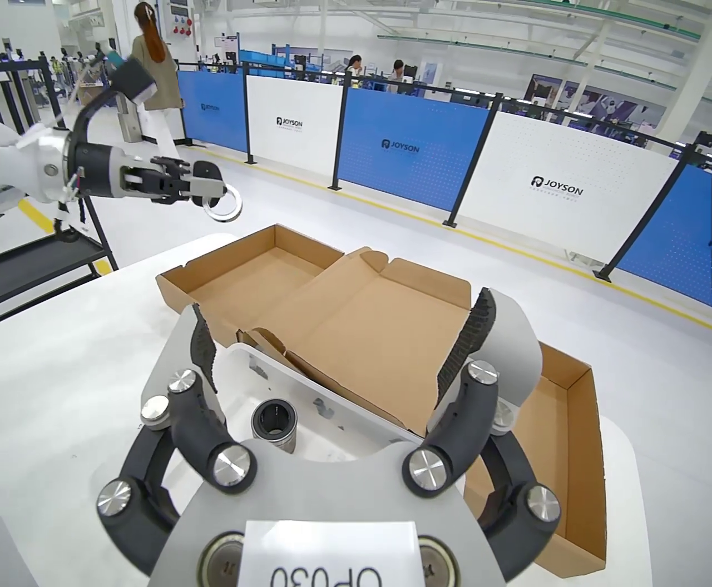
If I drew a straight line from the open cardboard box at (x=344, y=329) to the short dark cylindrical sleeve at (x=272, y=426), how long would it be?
0.187 metres

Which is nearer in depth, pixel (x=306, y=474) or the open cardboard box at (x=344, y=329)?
pixel (x=306, y=474)

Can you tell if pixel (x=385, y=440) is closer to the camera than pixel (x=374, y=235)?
yes

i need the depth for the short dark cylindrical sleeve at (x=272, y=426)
0.321 metres

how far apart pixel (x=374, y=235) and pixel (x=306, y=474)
2.401 metres

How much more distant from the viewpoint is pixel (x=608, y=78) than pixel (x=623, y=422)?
1.650 metres

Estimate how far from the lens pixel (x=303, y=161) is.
3.327 metres

